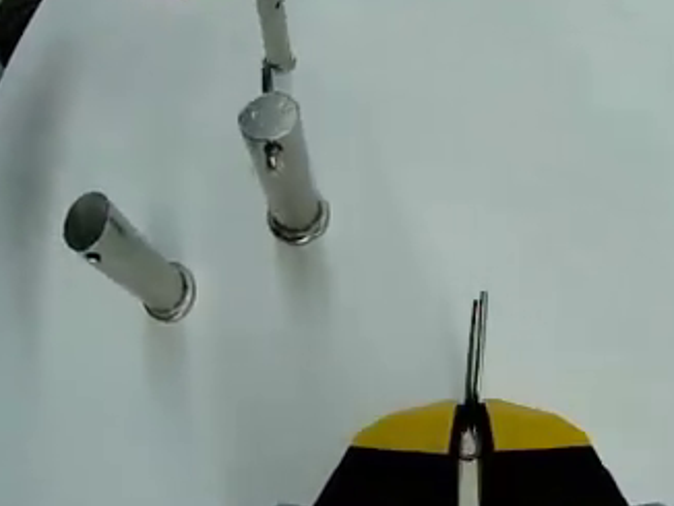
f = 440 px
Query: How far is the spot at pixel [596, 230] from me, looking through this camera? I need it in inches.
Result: 6.8 in
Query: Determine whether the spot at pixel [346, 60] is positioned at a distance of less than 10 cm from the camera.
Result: no
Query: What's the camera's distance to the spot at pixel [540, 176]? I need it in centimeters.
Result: 18.5 cm
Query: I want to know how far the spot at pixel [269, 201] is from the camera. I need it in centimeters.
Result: 16.5 cm
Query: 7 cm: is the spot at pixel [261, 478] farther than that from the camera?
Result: yes
